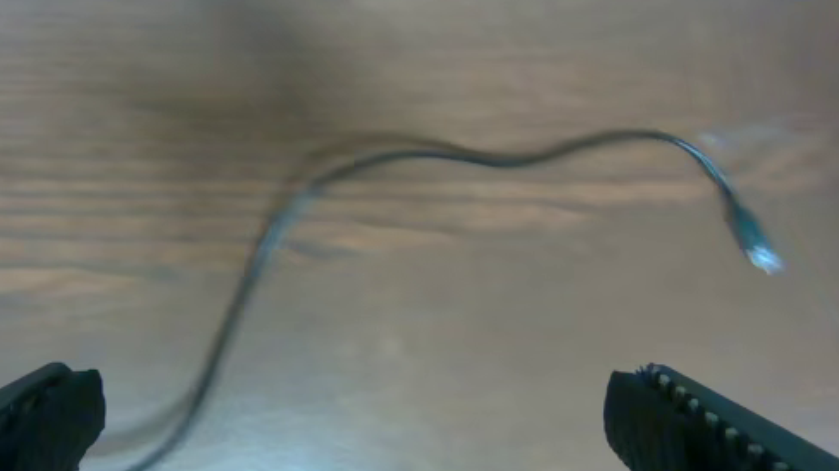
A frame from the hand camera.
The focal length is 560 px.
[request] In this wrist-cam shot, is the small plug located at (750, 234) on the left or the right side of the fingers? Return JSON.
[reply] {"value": "right"}
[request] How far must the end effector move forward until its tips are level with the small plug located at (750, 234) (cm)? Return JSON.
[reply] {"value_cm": 27.5}
